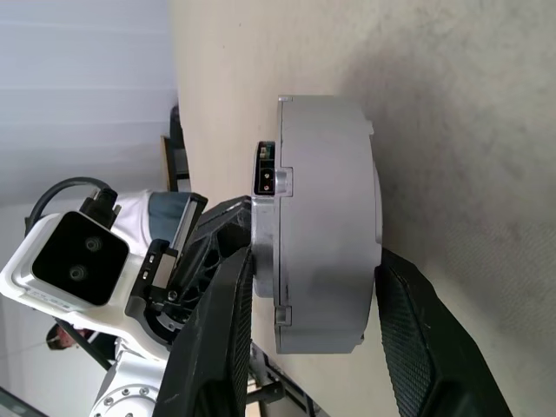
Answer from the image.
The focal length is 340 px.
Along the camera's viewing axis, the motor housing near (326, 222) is 8.1 centimeters out.
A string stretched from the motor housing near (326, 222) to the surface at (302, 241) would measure 0.7 centimeters.
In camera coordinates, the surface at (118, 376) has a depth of 24.2 centimeters.
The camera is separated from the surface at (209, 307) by 7.1 centimeters.
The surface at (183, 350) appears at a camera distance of 6.5 centimeters.
